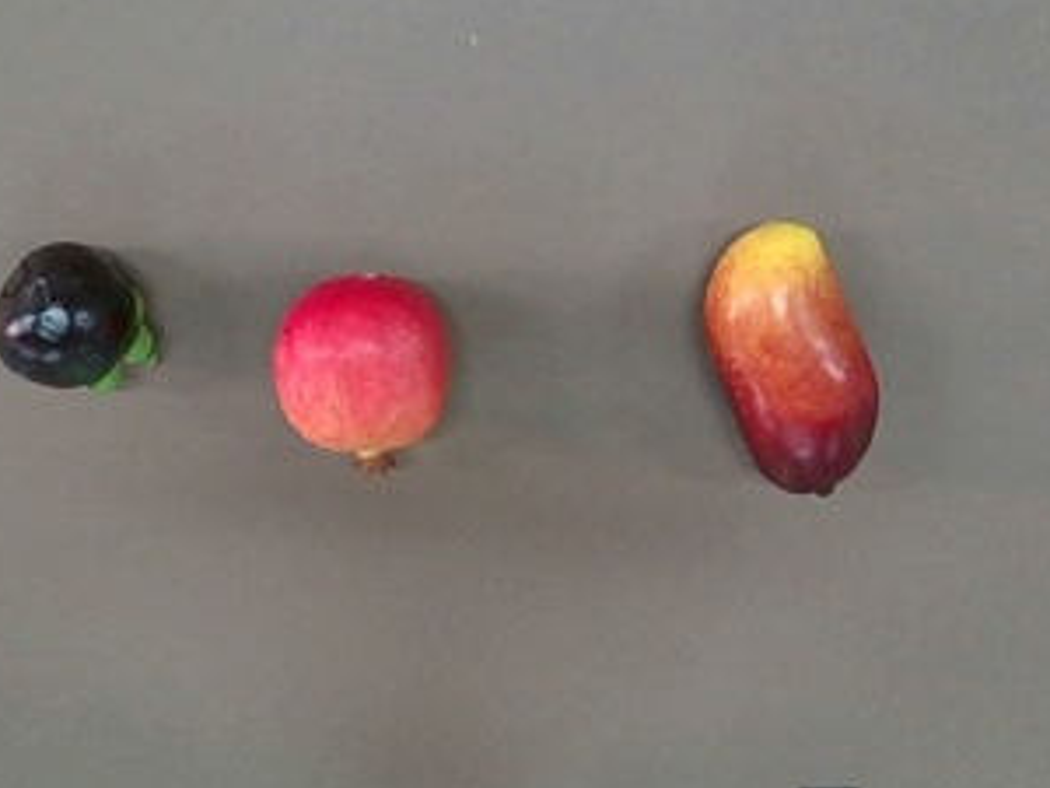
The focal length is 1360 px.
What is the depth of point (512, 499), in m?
0.642
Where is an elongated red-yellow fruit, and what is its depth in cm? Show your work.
Pixel: (785, 341)
Endpoints: (746, 234), (837, 481)
Size in the image = √((837 − 746)² + (481 − 234)²) = 263 px
True size ≈ 11.3 cm
Distance from the camera = focal length × true size / size in the image = 1360 × 11.3 / 263 = 58.4 cm
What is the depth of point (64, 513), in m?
0.649
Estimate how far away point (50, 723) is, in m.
0.681
